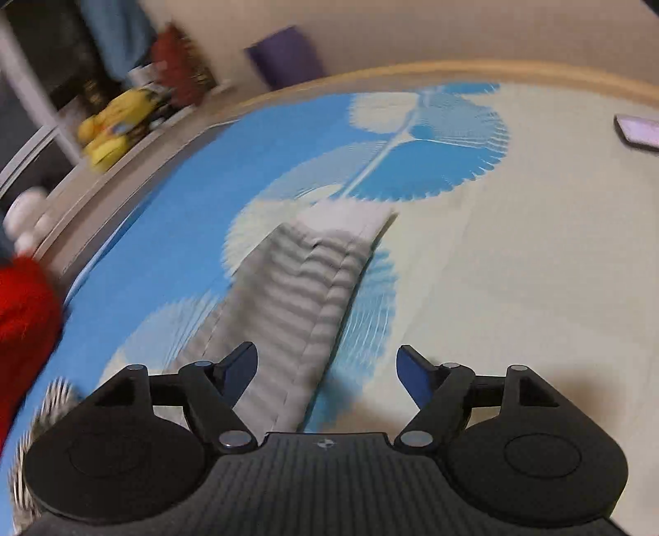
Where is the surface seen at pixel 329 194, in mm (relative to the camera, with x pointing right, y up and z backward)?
(0, 106, -382)

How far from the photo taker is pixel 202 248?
0.443 metres

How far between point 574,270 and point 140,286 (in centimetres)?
59.1

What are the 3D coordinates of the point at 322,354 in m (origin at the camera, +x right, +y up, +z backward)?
(-0.005, -0.056, -0.224)

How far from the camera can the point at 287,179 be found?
1.523 ft

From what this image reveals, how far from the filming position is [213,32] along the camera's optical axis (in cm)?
88.0

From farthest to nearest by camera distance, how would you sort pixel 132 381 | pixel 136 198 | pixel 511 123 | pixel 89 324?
pixel 136 198
pixel 89 324
pixel 511 123
pixel 132 381

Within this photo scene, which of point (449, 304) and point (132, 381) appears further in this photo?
point (449, 304)

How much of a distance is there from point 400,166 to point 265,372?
0.927ft

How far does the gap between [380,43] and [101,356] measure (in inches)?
44.66

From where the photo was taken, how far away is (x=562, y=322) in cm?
16.2

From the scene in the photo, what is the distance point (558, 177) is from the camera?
0.791 ft

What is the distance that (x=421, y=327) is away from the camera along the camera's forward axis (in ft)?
0.690

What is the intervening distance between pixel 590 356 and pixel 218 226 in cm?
49.4

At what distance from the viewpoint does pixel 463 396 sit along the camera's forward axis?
0.246 ft

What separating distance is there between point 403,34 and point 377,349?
0.993 meters

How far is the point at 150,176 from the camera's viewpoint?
0.981 metres

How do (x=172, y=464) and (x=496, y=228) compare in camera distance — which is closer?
(x=172, y=464)

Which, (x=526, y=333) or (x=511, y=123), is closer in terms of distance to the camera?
(x=526, y=333)

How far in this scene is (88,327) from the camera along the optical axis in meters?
0.481

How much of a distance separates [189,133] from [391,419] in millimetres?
1246

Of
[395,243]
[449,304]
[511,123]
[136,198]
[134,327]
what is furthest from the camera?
[136,198]

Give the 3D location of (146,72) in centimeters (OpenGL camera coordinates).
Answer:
(-92.9, 104.3, -110.1)
